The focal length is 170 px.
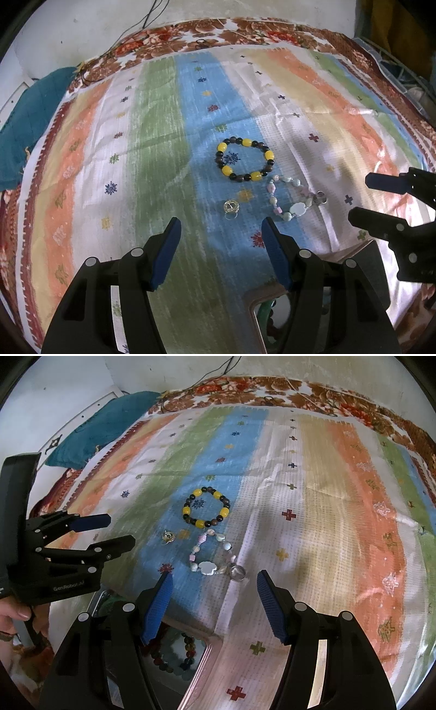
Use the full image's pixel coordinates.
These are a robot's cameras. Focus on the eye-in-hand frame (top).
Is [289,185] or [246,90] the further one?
[246,90]

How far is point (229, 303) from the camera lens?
0.144 meters

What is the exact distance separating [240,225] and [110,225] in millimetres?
174

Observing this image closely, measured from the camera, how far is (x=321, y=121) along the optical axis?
263 mm

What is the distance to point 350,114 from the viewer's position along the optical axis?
28.4 cm

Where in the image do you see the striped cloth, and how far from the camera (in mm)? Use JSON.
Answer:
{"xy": [163, 136], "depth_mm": 261}

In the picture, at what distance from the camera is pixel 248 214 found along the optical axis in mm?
197

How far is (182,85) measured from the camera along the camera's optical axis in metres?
0.331

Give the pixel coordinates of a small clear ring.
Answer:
(230, 208)

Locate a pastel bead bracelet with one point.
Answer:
[288,200]

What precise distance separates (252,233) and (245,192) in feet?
0.177

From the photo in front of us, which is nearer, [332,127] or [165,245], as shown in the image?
[165,245]

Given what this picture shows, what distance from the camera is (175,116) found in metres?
0.281

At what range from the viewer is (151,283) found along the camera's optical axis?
60 millimetres

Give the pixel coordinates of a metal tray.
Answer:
[251, 305]

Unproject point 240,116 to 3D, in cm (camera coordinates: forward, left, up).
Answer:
(27.2, -3.4, 11.0)

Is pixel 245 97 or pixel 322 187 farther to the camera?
pixel 245 97

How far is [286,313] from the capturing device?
0.435ft

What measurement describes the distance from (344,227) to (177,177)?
24.2 cm

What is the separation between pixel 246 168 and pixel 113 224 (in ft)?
0.654

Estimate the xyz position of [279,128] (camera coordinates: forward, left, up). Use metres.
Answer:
(0.256, -0.097, 0.086)
